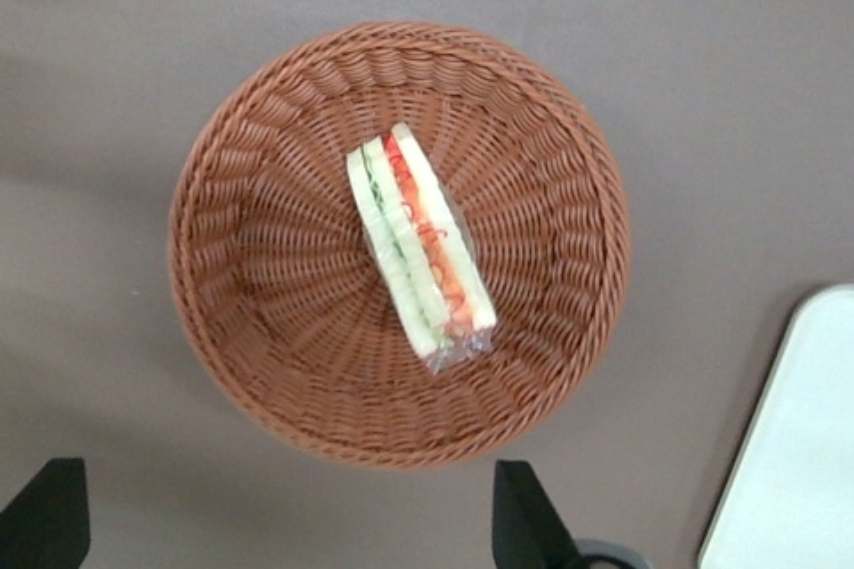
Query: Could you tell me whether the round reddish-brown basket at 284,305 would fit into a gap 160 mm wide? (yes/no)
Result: No.
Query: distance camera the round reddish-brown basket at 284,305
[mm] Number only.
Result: 494
